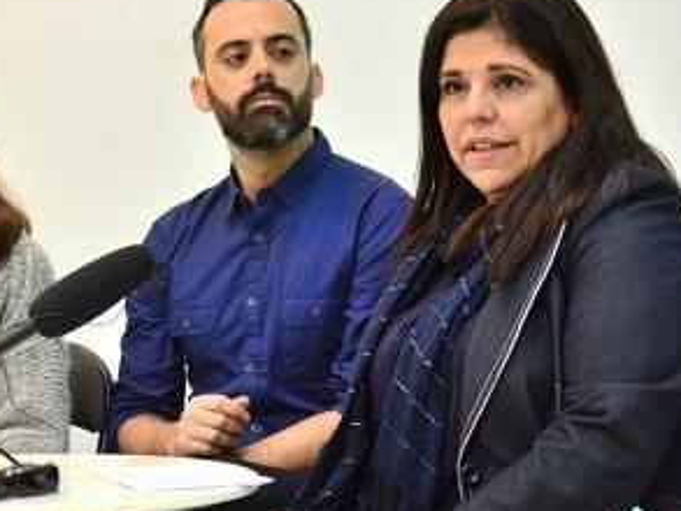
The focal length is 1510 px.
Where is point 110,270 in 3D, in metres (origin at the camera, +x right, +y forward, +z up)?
(-0.27, 1.76, -0.02)

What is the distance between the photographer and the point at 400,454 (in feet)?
5.85

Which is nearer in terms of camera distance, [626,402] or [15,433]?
[626,402]

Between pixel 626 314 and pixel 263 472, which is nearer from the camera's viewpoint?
pixel 626 314

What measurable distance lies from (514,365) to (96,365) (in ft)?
4.10

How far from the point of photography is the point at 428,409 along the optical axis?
1.77 metres

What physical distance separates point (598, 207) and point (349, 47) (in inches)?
59.9

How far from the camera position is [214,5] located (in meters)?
2.55

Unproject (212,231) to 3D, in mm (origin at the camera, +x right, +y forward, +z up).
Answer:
(-211, 2489, 40)

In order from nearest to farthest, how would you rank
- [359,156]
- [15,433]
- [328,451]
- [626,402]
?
[626,402] < [328,451] < [15,433] < [359,156]

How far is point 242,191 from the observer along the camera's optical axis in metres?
2.50

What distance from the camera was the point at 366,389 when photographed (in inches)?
75.4

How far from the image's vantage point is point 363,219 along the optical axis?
2.38m

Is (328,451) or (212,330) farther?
(212,330)

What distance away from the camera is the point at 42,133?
10.4 feet

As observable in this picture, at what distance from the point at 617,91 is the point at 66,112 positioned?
1637 mm

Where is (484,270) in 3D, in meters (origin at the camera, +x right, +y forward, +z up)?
(0.17, 1.81, -0.02)

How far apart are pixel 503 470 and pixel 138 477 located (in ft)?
1.38

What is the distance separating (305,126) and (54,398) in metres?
0.60

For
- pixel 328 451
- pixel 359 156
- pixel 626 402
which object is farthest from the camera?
pixel 359 156

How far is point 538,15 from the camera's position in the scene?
1819 millimetres

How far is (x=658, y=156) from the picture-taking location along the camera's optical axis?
1.77m

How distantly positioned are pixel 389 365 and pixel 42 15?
1605 mm
